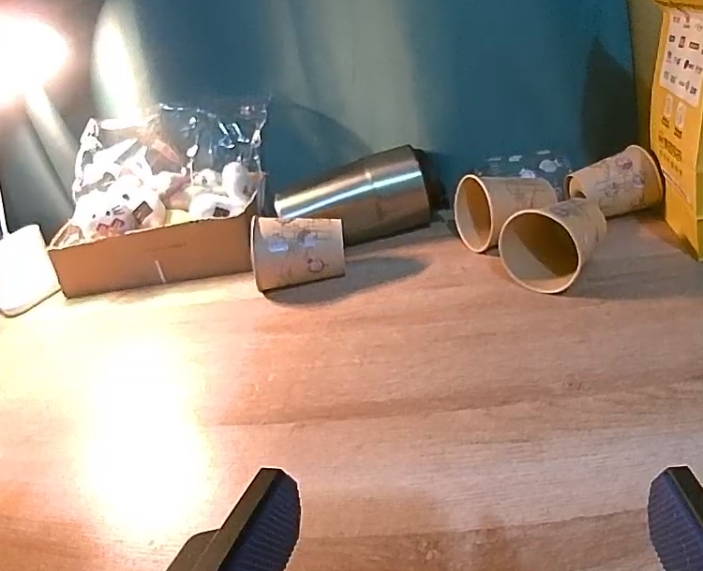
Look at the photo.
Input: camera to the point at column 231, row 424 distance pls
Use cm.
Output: 38.5
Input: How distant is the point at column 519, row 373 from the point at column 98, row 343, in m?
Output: 0.391
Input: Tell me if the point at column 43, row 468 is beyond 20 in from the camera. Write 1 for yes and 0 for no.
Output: 0
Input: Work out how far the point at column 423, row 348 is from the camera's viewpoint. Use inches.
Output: 16.5
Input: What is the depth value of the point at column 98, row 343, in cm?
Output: 52.4
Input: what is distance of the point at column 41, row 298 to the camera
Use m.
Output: 0.648
